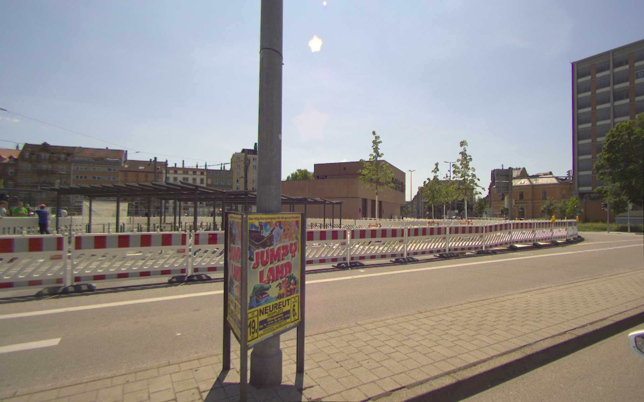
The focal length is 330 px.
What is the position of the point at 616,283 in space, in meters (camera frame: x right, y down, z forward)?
(5.38, 1.41, 6.07)

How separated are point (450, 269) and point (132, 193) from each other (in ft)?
48.1

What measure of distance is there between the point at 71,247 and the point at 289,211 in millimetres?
5966

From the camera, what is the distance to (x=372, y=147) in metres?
18.2

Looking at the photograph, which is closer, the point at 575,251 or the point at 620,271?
the point at 620,271

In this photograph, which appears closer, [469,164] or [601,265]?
[601,265]

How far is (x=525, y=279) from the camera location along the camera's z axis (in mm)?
7033

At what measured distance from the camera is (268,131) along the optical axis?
99.3 inches

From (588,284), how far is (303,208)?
27.1 m

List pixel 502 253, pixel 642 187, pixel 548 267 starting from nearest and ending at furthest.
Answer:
pixel 548 267
pixel 502 253
pixel 642 187

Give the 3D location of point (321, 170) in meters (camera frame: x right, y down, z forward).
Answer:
(-0.36, -4.05, 41.60)

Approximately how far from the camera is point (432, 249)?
11.5 meters

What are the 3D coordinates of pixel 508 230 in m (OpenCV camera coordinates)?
(7.91, 1.12, 14.21)

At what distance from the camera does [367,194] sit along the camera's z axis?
33.3 meters

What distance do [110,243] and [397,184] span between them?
140 feet

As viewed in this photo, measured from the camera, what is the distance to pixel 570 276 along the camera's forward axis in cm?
732

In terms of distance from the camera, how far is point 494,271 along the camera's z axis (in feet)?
26.5

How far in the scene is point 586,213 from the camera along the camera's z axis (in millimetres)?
67622

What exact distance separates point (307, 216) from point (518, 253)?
18526 millimetres

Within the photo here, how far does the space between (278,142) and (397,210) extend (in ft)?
147

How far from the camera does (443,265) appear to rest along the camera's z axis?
906 centimetres

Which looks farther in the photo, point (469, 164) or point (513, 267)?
point (469, 164)

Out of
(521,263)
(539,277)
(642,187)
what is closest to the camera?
(539,277)
